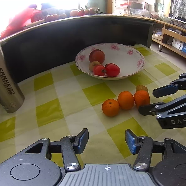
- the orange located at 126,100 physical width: 3.0 cm
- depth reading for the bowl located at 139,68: 27.2 cm
